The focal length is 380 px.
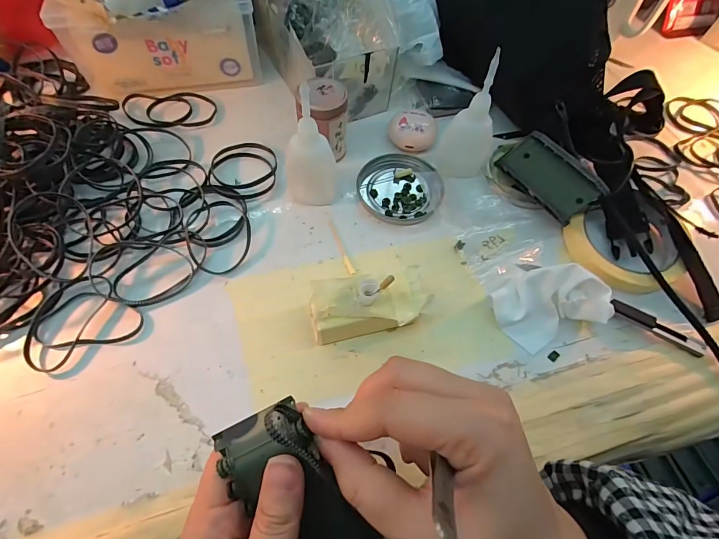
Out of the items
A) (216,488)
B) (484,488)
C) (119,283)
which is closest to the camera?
(484,488)

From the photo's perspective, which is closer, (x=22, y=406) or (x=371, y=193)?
(x=22, y=406)

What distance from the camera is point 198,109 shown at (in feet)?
1.302

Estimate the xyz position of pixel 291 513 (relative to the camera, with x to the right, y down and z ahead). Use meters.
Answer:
(-0.030, 0.106, 0.163)

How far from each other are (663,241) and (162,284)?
429 millimetres

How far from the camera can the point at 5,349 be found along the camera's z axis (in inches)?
10.64

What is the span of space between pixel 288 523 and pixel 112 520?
13.6 cm

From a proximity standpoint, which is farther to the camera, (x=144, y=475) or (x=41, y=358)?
(x=41, y=358)

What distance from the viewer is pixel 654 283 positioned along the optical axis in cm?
30.0

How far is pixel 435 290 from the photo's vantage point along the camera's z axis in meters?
0.302

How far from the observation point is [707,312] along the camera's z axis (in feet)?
1.023

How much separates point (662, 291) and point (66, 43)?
562 mm

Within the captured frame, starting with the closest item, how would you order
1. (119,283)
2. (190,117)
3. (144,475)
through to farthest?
(144,475) < (119,283) < (190,117)

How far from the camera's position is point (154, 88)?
398mm

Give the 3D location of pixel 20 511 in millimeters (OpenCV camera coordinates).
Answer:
(-201, 144, 223)

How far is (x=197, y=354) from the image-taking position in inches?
10.75

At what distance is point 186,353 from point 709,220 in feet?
1.573

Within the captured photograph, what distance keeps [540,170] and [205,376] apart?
32.7 cm

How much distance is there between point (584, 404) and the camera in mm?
265

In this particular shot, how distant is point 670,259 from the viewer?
12.69 inches

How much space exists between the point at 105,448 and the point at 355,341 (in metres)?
0.176

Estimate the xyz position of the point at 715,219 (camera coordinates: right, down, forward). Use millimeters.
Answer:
(338, -47, 356)

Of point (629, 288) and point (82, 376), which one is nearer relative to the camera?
point (82, 376)
